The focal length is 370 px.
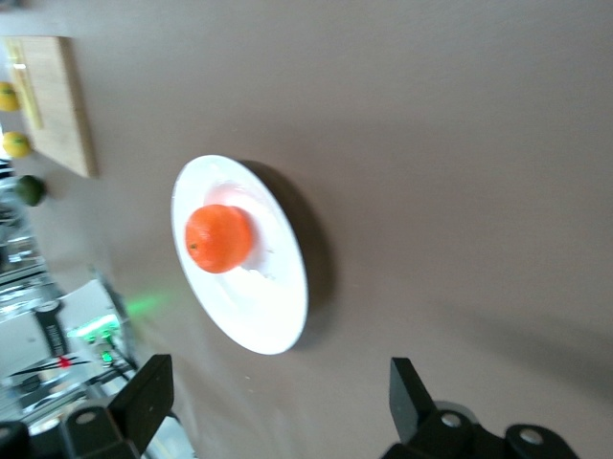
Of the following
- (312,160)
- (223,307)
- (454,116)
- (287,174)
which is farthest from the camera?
(223,307)

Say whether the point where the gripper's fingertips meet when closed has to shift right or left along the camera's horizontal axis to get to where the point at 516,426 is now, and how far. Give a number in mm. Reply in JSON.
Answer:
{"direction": "right", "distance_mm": 68}

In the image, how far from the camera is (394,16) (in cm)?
23.6

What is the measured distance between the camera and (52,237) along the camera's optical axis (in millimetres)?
1138

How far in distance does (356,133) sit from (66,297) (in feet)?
2.69

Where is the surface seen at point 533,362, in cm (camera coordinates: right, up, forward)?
(14.7, -8.7, 24.0)

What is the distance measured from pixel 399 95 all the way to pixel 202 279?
0.33 meters

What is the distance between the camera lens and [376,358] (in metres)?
0.34

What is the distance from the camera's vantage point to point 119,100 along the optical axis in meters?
0.54

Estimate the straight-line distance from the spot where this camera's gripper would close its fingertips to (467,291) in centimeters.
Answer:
15.5

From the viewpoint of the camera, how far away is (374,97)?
263mm

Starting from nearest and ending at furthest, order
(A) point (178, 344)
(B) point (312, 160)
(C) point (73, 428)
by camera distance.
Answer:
(C) point (73, 428) < (B) point (312, 160) < (A) point (178, 344)

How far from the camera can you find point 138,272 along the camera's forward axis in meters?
0.70

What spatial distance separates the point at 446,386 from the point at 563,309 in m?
0.12

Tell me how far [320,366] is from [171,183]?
12.18 inches

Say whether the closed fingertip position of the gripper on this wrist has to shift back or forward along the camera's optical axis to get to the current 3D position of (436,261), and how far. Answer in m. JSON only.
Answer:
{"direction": "forward", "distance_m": 0.104}

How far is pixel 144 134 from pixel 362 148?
367 mm

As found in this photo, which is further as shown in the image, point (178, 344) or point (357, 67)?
point (178, 344)

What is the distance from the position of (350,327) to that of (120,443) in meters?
0.28

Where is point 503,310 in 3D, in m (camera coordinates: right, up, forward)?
(0.129, -0.053, 0.245)

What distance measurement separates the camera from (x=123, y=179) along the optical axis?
616 millimetres

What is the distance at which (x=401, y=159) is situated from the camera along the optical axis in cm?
26.3

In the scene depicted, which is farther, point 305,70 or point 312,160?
point 312,160

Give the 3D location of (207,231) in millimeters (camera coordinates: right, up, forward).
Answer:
(-98, -1, 359)

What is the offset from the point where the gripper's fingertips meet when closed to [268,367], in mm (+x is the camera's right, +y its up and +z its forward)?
(-41, -116, 312)

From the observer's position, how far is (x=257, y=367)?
495 mm

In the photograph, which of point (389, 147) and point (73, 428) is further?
point (389, 147)
